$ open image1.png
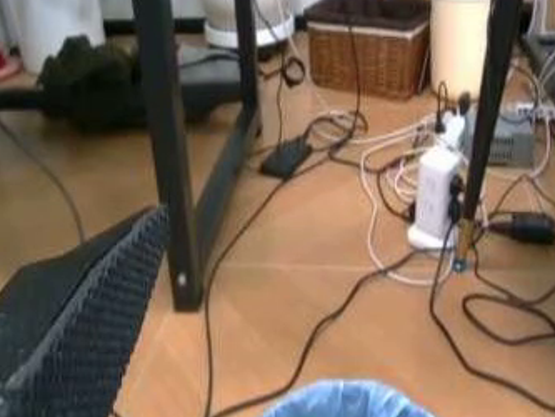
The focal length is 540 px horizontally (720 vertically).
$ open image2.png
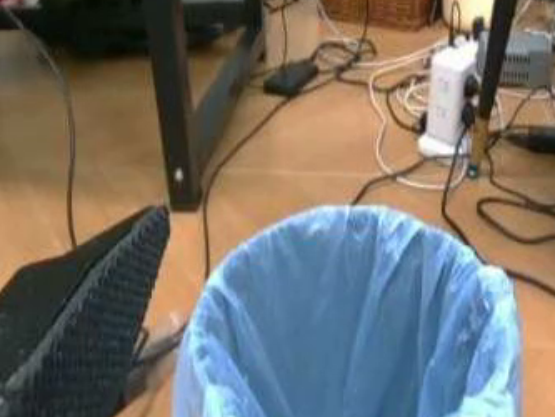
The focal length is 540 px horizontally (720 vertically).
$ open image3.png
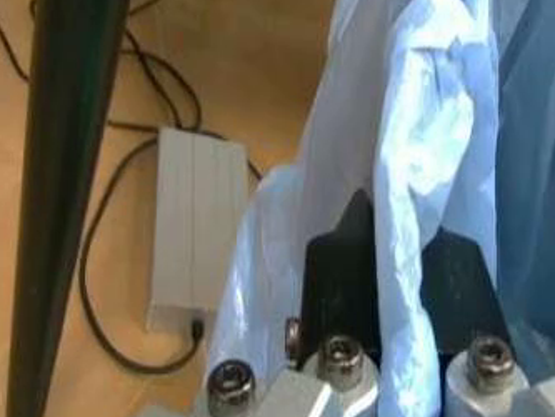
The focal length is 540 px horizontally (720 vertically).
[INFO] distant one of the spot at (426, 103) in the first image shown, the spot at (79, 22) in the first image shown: the spot at (79, 22) in the first image shown
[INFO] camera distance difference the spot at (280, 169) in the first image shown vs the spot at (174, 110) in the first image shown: 0.5 m
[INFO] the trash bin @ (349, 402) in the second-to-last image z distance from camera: 0.5 m
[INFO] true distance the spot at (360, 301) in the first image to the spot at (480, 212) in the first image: 0.4 m
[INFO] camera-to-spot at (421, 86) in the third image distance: 0.1 m
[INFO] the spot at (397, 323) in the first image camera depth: 1.0 m
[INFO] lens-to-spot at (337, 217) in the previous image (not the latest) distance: 0.5 m
